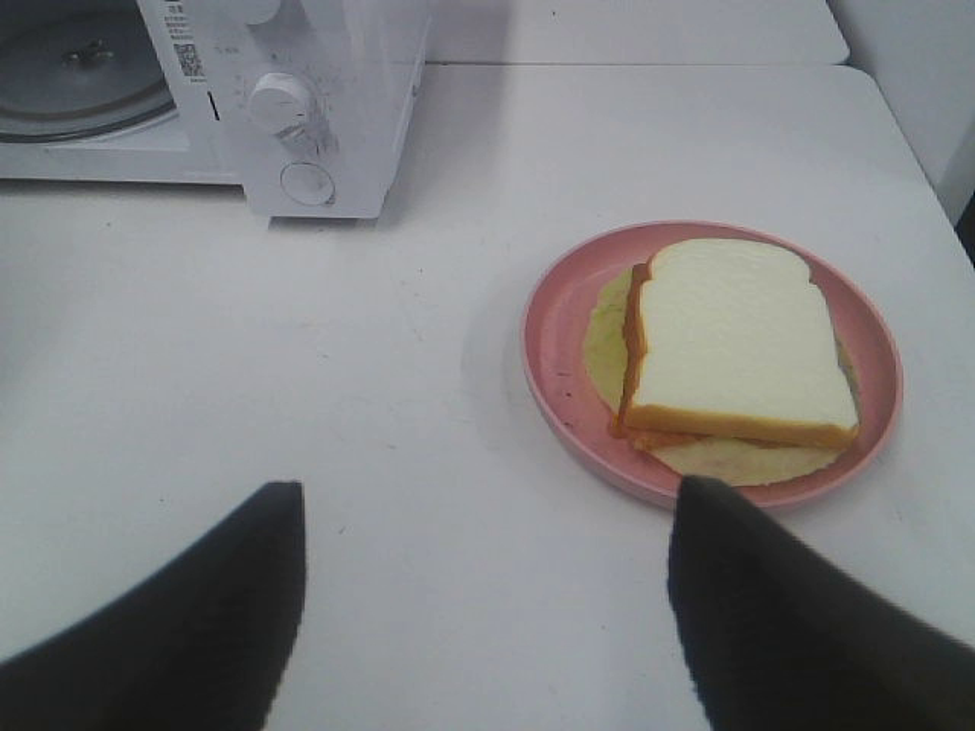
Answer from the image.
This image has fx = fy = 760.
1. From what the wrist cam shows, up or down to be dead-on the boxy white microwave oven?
up
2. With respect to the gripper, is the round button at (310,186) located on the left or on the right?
left
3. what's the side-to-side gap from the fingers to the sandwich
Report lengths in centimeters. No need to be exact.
right: 12
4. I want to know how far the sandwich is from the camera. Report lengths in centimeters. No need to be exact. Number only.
40
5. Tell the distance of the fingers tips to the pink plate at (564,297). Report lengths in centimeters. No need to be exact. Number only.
36
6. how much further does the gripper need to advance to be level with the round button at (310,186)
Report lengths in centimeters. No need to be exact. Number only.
42
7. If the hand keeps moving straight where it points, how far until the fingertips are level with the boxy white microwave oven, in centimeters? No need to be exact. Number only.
37
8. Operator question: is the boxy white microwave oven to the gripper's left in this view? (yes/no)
yes
